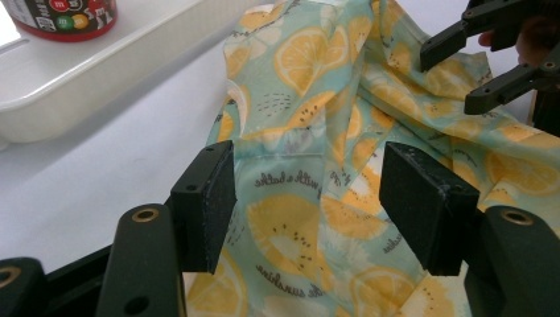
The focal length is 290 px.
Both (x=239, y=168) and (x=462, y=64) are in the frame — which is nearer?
(x=239, y=168)

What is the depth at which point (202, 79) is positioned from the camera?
21.3cm

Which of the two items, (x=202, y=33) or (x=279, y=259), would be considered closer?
(x=279, y=259)

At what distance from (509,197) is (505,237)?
0.172 metres

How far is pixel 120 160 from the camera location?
6.64 inches

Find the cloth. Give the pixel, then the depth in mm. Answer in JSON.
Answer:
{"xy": [311, 198], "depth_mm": 129}

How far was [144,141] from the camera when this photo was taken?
0.178 meters

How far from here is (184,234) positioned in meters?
0.074

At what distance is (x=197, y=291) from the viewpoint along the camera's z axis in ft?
0.369

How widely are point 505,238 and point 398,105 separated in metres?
0.179

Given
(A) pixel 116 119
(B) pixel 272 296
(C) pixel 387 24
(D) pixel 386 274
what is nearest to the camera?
(B) pixel 272 296

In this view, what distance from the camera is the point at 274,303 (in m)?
0.113

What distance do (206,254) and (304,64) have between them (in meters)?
0.114

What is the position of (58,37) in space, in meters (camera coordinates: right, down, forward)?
(-0.147, -0.080, 0.188)

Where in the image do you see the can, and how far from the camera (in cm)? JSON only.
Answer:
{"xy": [62, 16], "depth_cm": 17.7}

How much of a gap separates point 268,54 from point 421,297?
150mm

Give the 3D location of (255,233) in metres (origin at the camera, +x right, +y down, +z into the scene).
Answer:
(-0.010, 0.030, 0.116)

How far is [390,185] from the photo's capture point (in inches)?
3.88

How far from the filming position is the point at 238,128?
5.83 inches
